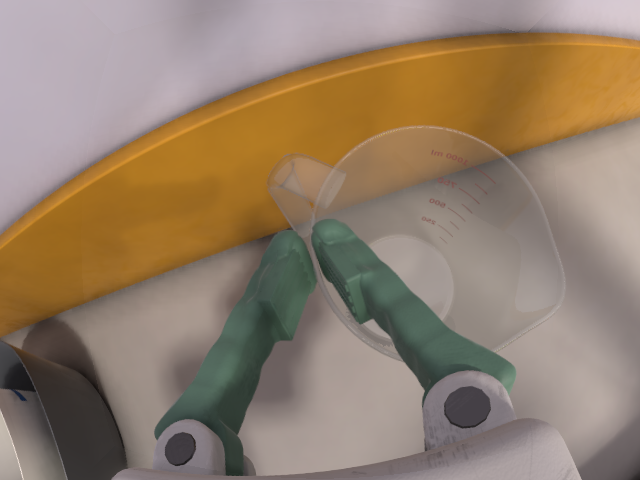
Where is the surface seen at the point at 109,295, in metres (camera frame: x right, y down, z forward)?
(-0.255, 0.067, 0.303)

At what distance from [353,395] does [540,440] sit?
23.6cm

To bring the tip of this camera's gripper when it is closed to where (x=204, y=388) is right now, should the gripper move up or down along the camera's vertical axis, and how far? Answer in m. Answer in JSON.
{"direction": "down", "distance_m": 0.036}

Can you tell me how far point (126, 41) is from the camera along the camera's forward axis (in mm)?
96

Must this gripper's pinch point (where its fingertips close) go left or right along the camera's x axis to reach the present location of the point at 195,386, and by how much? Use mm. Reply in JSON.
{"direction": "left", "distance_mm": 32}

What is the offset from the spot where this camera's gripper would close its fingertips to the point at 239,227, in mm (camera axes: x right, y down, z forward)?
(-69, -16, 128)

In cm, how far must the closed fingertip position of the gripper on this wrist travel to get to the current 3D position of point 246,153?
8.4

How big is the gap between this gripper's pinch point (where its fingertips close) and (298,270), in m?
0.019

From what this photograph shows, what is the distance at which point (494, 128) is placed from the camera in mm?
231

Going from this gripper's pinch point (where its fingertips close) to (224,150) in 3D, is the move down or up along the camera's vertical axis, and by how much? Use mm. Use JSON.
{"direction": "up", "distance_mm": 58}

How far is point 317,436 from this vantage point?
0.230m

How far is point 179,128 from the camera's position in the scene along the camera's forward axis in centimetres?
14.5

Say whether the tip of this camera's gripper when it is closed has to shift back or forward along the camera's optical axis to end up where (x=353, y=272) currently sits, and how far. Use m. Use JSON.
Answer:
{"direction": "back", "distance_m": 0.039}

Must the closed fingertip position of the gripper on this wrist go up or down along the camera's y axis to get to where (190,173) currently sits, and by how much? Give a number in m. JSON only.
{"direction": "up", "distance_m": 0.047}

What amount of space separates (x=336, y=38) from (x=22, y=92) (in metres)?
0.167

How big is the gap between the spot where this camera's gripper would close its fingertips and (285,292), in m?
0.032

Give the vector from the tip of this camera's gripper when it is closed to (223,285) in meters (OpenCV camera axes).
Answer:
(-0.093, 0.040, 0.152)

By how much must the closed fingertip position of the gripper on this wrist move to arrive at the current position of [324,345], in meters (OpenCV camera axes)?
(0.007, 0.088, 0.121)

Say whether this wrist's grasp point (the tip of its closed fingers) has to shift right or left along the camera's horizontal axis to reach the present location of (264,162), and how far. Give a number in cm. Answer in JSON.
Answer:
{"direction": "left", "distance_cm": 3.4}

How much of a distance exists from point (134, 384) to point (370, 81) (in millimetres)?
356
